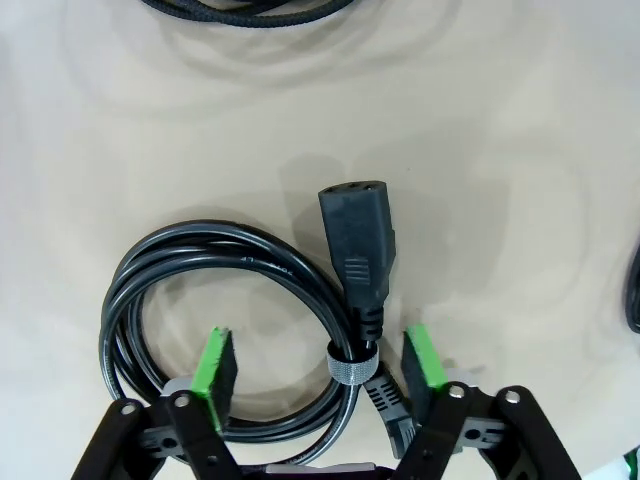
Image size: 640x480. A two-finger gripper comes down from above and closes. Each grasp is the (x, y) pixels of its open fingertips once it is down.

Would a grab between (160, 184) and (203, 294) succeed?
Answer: Yes

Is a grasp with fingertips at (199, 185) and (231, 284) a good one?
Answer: Yes

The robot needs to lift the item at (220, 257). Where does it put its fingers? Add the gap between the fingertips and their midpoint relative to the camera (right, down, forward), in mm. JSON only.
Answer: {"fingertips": [[202, 186], [225, 281]], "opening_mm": 40, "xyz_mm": [-41, -4, 139]}

